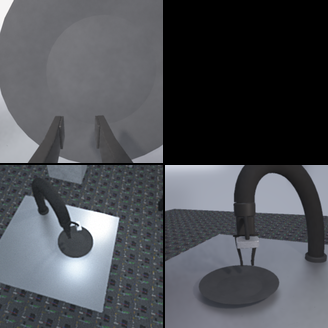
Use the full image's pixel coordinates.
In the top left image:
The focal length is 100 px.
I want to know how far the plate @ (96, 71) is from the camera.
14.5 centimeters
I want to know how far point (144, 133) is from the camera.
15.6 centimeters
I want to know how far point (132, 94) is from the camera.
15.4 centimeters
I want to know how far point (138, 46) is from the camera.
14.0 centimeters
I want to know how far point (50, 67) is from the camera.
14.2 centimeters
